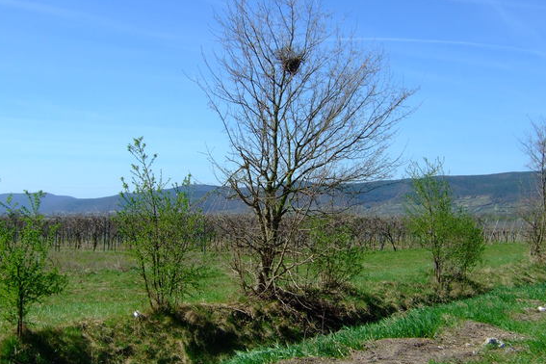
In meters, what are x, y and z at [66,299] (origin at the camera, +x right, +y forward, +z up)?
(-5.98, 15.68, -3.42)

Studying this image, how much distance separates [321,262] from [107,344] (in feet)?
18.7

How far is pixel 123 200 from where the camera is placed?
35.8 feet

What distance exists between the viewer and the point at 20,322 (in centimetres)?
893

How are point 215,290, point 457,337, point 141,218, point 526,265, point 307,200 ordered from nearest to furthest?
point 457,337 < point 141,218 < point 307,200 < point 215,290 < point 526,265

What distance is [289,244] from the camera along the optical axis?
12738 mm

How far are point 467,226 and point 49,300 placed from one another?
1275 cm

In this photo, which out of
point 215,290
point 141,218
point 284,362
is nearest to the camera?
point 284,362

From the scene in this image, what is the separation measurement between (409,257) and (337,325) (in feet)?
71.5

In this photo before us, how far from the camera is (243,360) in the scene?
6.80m

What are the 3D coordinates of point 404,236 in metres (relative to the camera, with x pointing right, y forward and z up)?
(11.83, 48.73, -4.89)

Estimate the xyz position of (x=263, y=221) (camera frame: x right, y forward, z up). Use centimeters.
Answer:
(-23, 1278, -92)

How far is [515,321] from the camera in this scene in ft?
32.7

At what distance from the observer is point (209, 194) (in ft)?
39.5

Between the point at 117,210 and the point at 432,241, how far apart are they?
10.3 meters

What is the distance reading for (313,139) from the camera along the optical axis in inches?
501

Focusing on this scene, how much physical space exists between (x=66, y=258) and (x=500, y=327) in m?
23.5

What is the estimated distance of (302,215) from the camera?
12594 millimetres

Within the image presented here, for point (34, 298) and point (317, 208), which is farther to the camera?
point (317, 208)

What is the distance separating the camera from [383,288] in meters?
15.6

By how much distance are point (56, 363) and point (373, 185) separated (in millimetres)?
7845

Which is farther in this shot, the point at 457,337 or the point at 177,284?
the point at 177,284

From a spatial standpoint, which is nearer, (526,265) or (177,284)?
(177,284)
